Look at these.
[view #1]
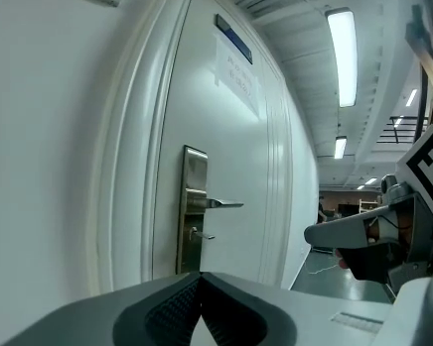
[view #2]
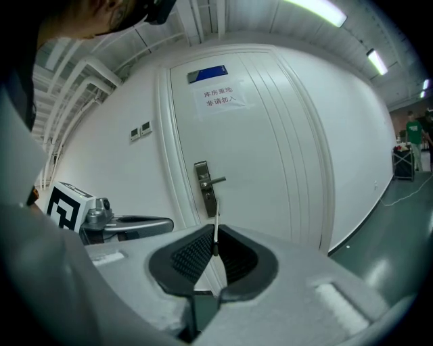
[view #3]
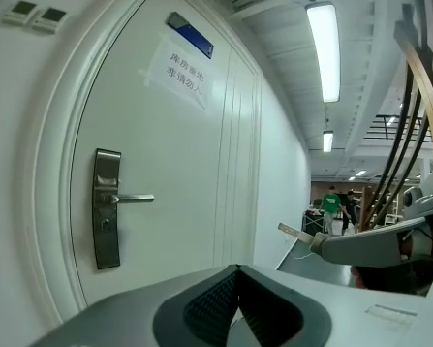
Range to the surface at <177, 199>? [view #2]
It's about 56.4 cm away.

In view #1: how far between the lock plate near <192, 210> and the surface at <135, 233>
Estimated: 13.5 cm.

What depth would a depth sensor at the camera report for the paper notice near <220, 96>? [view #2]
The camera is 54.8 cm from the paper notice near <220, 96>.

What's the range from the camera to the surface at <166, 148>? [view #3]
Maybe 50.8 cm.

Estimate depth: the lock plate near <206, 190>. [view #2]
Depth: 55.8 cm.

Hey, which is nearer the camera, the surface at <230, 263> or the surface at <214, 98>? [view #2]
The closer one is the surface at <230, 263>.

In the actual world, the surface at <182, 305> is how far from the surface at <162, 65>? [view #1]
Just about 40.0 cm.

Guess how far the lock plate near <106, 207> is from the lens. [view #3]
34.4 cm or so.

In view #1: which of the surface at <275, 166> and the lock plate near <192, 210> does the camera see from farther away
The surface at <275, 166> is more distant.

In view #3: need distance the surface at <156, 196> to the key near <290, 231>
43.4 cm or so.

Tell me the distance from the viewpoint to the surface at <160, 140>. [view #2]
The camera is 57.1 cm from the surface at <160, 140>.

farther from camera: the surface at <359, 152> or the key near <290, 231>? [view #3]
I think the surface at <359, 152>.

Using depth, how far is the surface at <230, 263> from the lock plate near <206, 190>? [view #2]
Estimated: 48.6 cm.

